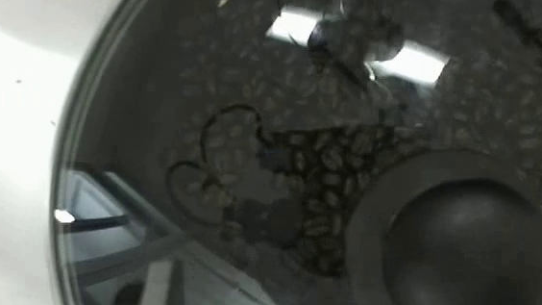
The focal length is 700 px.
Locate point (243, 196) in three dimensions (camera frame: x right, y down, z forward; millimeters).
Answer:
(-13, 20, 318)

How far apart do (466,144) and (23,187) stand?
0.676 feet

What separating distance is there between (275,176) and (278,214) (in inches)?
0.68

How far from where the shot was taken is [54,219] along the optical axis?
23.1 centimetres

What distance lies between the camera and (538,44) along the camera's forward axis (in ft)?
1.025

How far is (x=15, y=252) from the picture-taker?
0.333 meters

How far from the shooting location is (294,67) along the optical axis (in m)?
0.315

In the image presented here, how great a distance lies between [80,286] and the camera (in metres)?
0.233

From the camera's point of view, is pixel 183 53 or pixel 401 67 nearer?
pixel 183 53

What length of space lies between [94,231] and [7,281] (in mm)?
114

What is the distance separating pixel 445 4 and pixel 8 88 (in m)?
0.201

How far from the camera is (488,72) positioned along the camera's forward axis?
1.039 ft

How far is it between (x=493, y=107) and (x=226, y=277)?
14.1 centimetres

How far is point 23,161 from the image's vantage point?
1.084ft

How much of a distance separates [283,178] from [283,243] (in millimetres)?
30

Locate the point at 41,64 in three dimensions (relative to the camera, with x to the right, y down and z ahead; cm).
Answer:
(-10.7, -4.0, 32.8)

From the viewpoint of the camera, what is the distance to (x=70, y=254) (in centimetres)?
23.2

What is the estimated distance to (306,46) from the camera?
314mm

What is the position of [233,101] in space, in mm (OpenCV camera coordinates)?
(-17, -22, 313)
